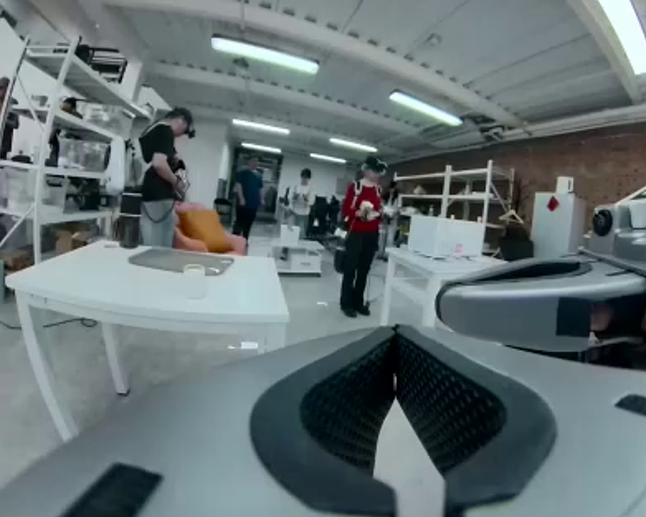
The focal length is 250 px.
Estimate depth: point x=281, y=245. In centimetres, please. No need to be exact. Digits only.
349
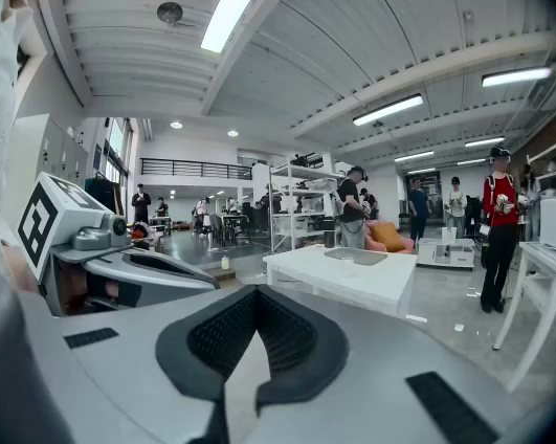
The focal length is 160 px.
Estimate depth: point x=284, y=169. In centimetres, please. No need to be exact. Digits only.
283
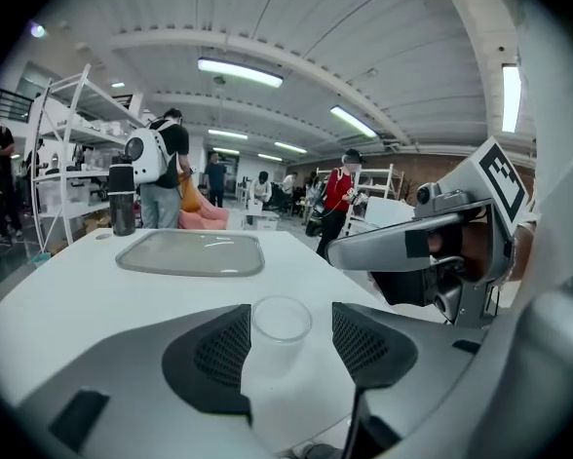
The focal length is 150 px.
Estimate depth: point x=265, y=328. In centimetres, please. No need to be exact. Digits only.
19
